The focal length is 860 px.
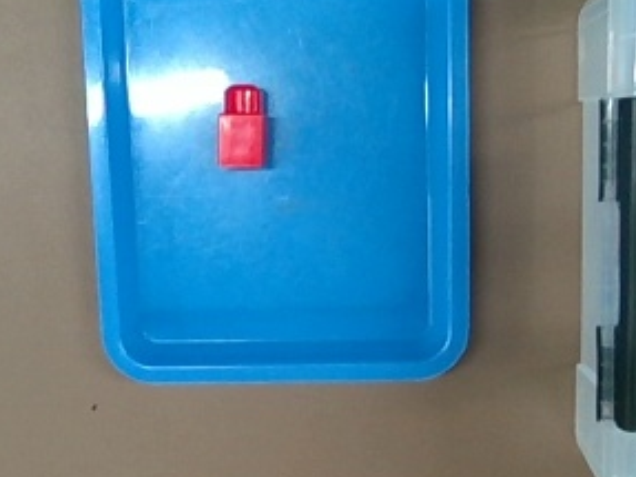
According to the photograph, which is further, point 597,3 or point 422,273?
point 422,273

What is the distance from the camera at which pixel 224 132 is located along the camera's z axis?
0.596m

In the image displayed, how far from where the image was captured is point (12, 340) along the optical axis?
2.117 feet

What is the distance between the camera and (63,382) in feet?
2.128

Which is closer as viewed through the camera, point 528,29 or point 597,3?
point 597,3

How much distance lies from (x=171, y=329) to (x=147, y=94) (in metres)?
0.175

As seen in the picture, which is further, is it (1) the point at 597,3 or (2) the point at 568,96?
(2) the point at 568,96

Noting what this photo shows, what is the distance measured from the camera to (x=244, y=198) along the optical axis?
2.074 feet

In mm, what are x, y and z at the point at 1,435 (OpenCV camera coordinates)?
(-249, 155, 653)

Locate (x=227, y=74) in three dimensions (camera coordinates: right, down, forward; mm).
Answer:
(-66, -117, 623)

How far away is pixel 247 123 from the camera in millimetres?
594

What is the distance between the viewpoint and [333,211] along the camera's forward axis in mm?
632

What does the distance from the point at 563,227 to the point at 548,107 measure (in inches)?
3.39

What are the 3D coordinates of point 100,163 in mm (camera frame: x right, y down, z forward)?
(-155, -53, 607)

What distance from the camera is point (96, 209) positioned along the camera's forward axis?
0.612m

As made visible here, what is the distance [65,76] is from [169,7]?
3.59 inches

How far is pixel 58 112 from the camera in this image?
2.059 feet

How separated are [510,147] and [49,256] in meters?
0.349

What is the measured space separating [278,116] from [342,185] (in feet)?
0.223

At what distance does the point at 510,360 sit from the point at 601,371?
160 millimetres

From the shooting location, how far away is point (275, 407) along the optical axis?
0.649 meters
